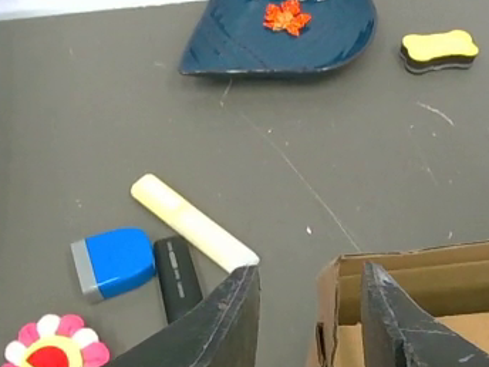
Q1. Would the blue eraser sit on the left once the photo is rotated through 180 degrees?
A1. no

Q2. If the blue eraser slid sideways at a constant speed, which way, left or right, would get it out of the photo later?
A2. right

